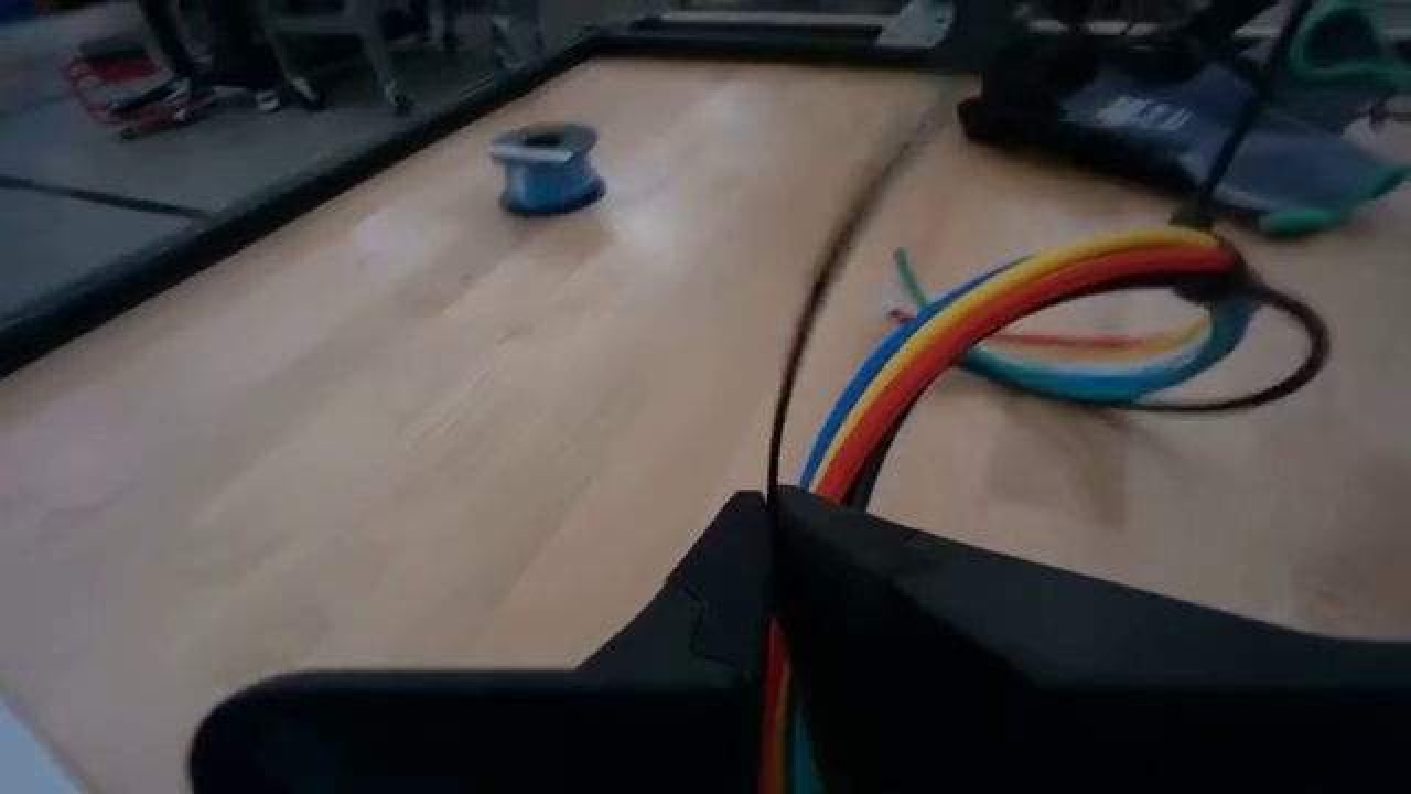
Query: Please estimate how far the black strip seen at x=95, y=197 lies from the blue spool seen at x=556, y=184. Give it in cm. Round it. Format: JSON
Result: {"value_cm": 323}
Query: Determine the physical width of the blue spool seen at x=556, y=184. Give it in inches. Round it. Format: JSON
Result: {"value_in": 2}
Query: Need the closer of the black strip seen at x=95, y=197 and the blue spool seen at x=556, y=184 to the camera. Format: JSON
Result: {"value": "blue spool"}
